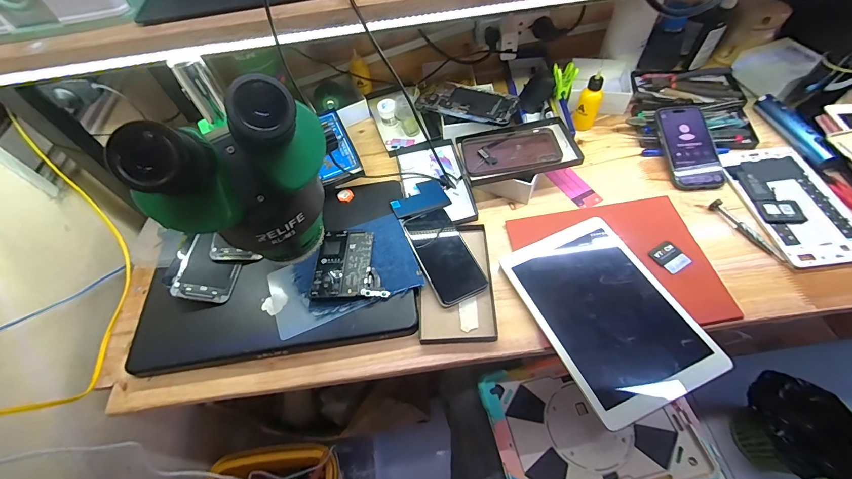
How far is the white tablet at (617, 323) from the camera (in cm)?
47.1
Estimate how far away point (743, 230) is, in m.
0.51
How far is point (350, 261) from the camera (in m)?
0.51
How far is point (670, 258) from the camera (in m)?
0.50
